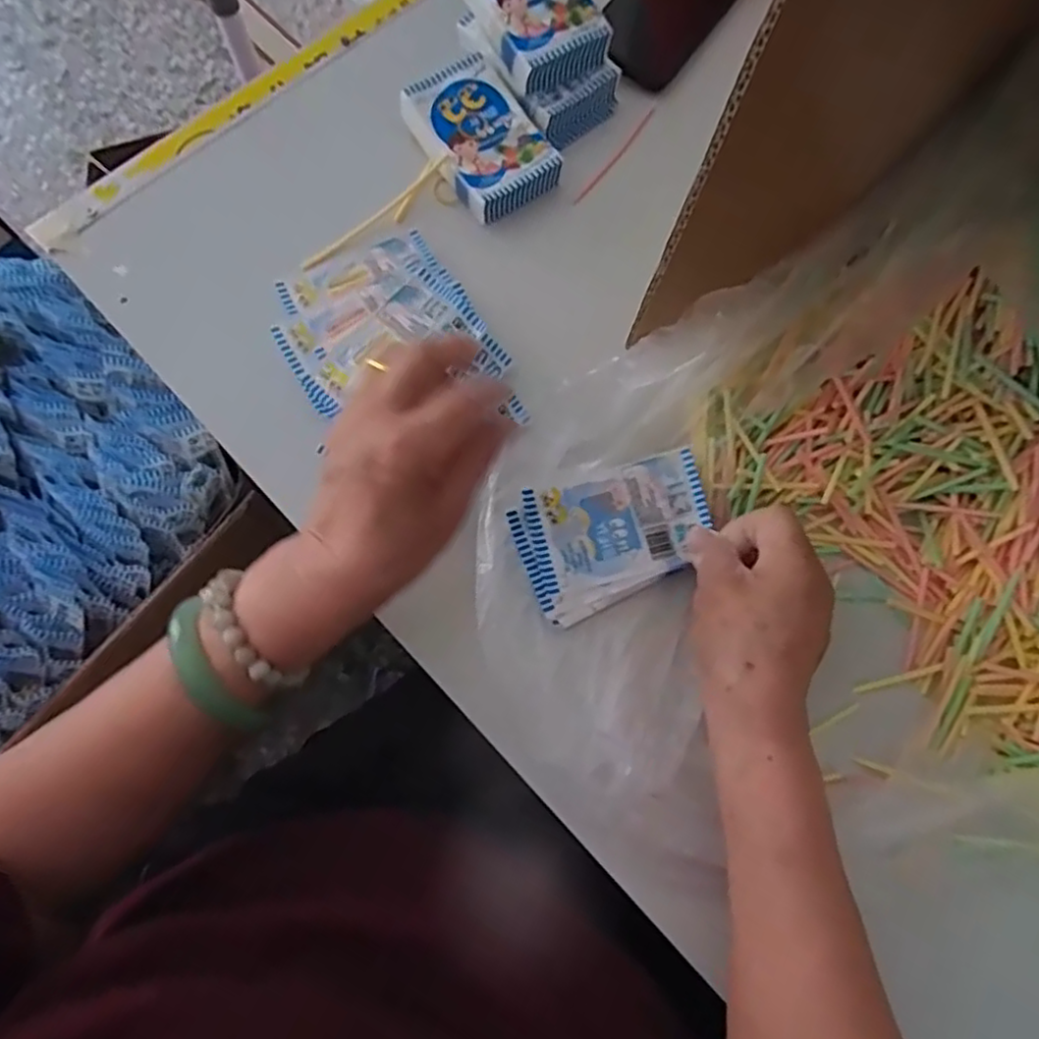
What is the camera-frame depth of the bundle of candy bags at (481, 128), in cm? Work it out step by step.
Opposite edges: (432, 75), (529, 202)
True span parallel to the image plane ~ 11.3 cm
Span in the image = sqrt((529 - 432)**2 + (202 - 75)**2) = 160 px
Focal length ~ 660 px
Distance = focal length * true span / span in the image = 660 * 11.3 / 160 = 46.6 cm
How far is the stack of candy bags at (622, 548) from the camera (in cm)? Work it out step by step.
Opposite edges: (522, 564), (710, 513)
True span parallel to the image plane ~ 11.5 cm
Span in the image = sqrt((710 - 522)**2 + (564 - 513)**2) = 195 px
Distance = focal length * true span / span in the image = 660 * 11.5 / 195 = 38.9 cm
